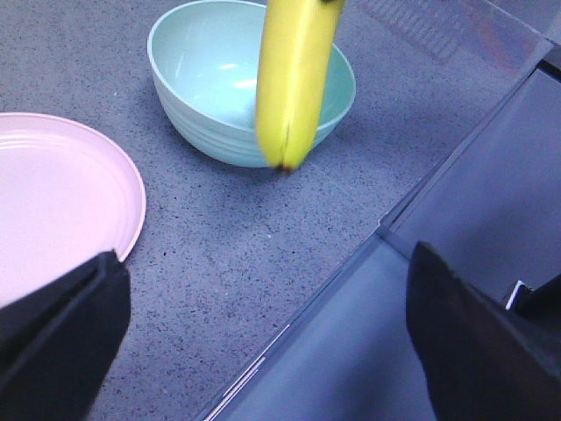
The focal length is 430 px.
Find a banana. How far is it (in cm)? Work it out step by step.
Position in the image: (301, 26)
Opposite edges: (258, 74), (324, 88)
Size in pixels = √((324 - 258)² + (88 - 74)²) = 67 px
Real size ≈ 3.9 cm
Distance = focal length × real size / size in pixels = 430 × 3.9 / 67 = 25.0 cm
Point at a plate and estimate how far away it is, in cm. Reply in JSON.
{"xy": [73, 195], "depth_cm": 37.6}
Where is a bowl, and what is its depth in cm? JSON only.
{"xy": [203, 43], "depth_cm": 46.4}
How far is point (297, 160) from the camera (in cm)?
25.6
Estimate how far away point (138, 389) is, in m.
0.299
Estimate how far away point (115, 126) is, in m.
0.440
